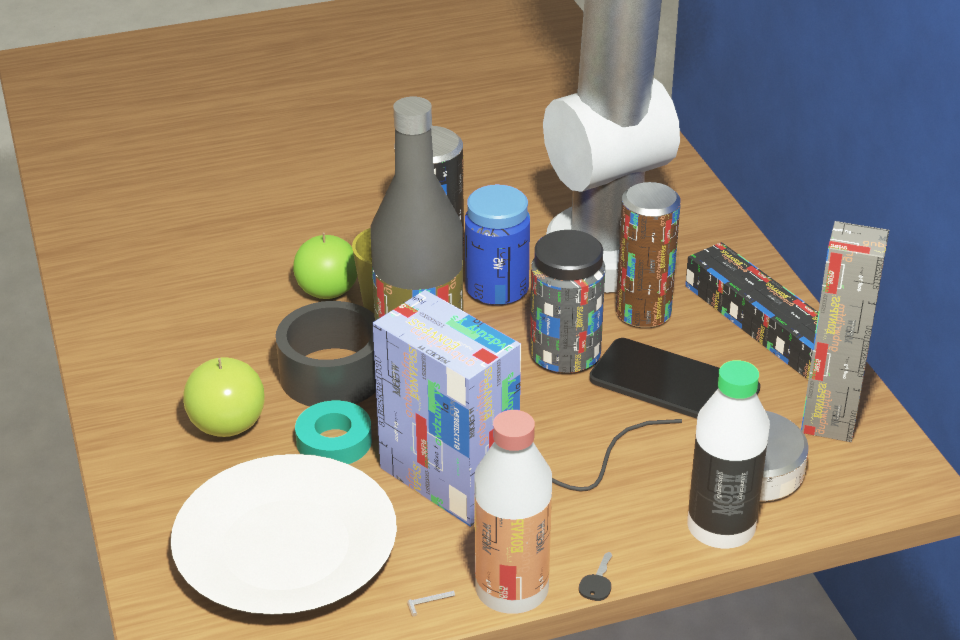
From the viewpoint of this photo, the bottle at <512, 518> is 1.24 meters away.
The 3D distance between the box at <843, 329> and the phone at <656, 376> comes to 0.19 meters.
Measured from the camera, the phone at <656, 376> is 1.52 meters away.
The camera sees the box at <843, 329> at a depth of 1.39 meters.
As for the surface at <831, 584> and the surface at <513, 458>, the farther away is the surface at <831, 584>.
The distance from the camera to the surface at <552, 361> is 1.52 meters.
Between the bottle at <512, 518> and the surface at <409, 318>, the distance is 0.20 meters.
